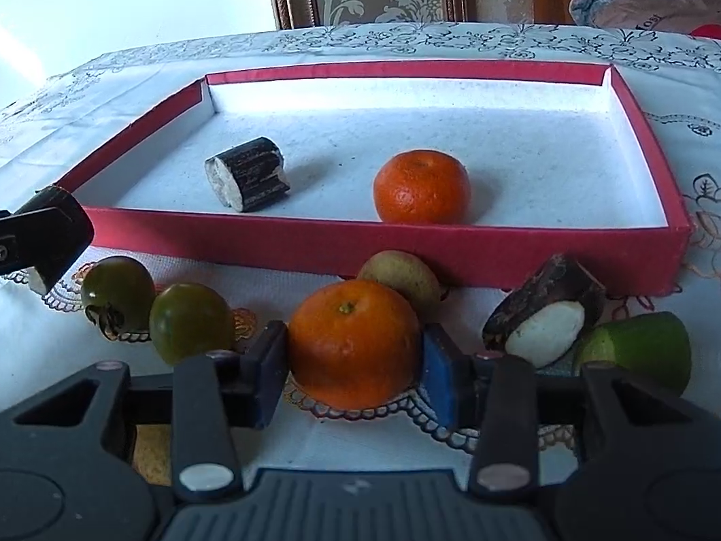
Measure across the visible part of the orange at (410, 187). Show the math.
Physical size ≈ 4.2 cm
Edges: (373, 187), (471, 187)
Size in pixels = 471 - 373 = 98 px
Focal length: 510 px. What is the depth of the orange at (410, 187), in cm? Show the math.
Depth = focal length × physical size / size in pixels = 510 × 4.2 / 98 = 21.9 cm
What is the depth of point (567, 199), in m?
0.237
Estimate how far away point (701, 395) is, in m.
0.133
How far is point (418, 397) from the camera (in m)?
0.157
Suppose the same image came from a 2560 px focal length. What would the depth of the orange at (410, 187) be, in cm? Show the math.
Depth = focal length × physical size / size in pixels = 2560 × 4.2 / 98 = 109.7 cm
